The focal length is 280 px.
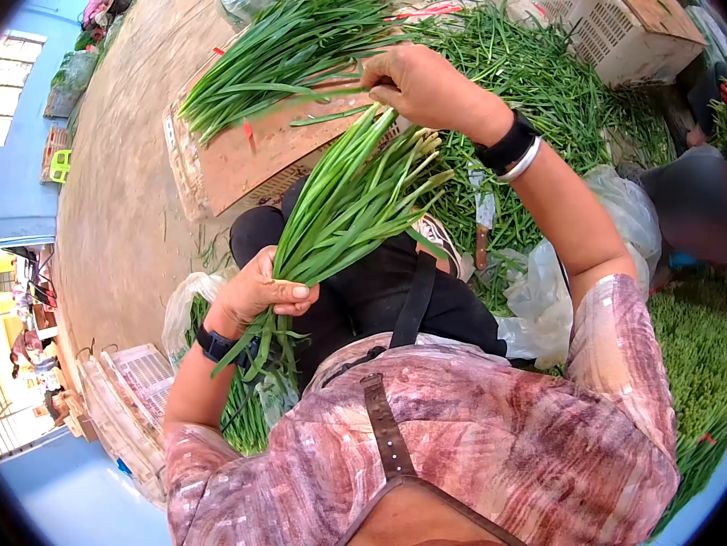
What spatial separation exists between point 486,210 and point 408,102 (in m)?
0.53

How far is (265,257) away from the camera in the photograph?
27.9 centimetres

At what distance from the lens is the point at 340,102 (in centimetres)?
38.7

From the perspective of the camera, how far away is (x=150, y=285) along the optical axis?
1.06m

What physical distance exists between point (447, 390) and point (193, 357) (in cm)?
26.9

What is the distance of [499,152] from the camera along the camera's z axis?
19.2 centimetres

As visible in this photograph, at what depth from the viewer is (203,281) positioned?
2.013ft

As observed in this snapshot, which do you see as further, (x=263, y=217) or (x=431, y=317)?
(x=263, y=217)

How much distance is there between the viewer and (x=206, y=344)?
0.905 feet

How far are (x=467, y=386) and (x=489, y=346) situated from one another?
0.578ft

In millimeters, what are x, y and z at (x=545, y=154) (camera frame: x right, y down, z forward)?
(148, -94, 177)

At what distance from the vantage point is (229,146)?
1.459 ft

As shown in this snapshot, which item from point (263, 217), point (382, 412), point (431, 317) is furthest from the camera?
point (263, 217)

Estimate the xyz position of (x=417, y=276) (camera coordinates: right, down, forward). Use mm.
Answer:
(75, 5, 387)

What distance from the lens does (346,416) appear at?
222mm

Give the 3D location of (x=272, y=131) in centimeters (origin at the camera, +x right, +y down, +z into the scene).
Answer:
(-15.9, -24.2, 42.0)

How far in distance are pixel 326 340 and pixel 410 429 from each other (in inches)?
12.43

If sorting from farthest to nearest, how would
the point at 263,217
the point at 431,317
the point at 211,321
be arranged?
the point at 263,217 > the point at 431,317 > the point at 211,321

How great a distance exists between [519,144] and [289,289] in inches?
9.60

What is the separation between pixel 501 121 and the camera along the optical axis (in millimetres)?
170

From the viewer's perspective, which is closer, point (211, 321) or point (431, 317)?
point (211, 321)

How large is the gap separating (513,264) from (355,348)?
1.761 feet
